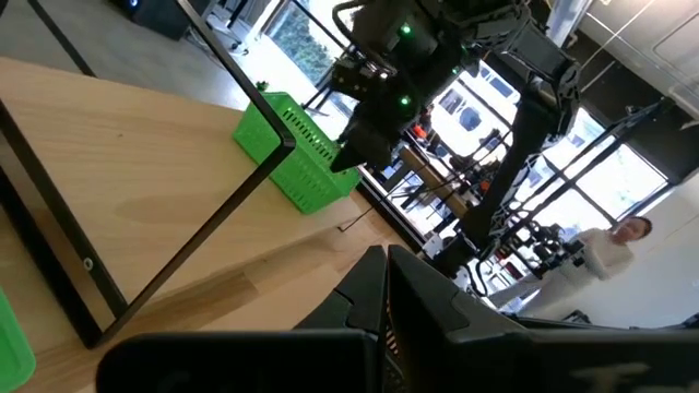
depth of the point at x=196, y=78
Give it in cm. 280.8
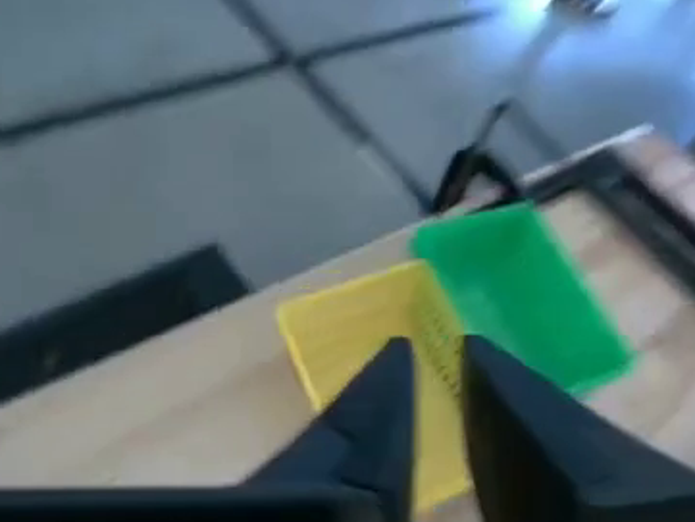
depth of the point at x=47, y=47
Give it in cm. 210.1
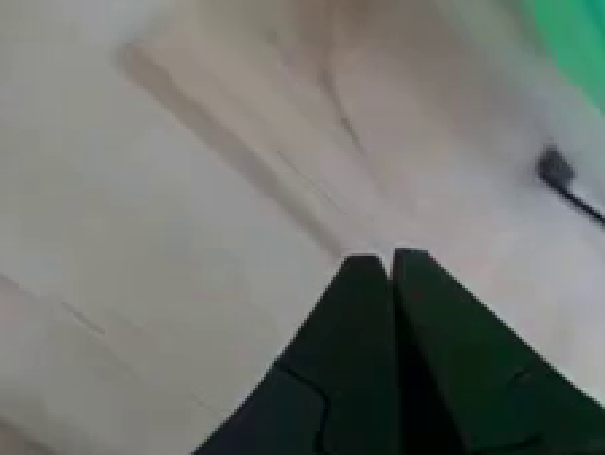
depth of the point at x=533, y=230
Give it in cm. 24.9
